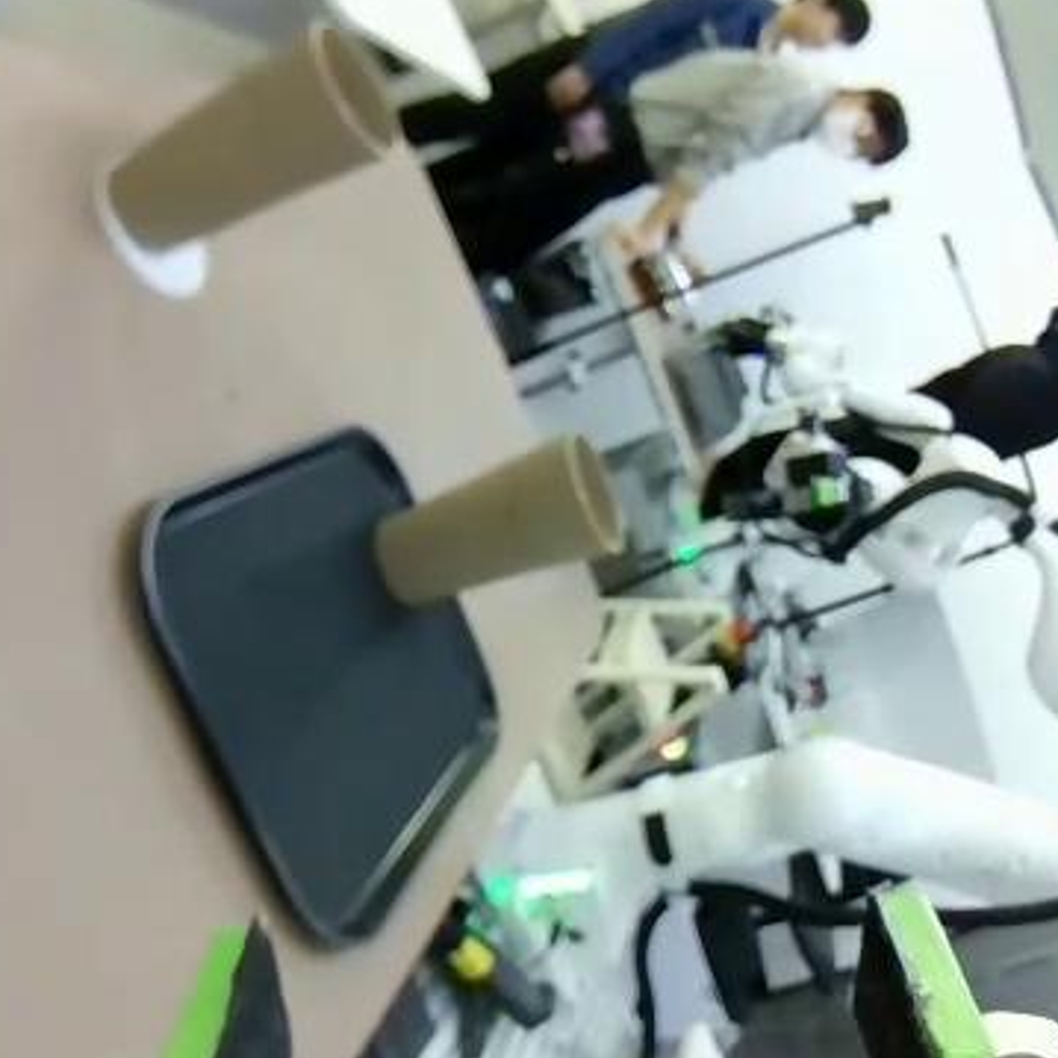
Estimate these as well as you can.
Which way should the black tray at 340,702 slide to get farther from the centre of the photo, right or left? left
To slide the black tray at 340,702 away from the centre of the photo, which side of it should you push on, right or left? right
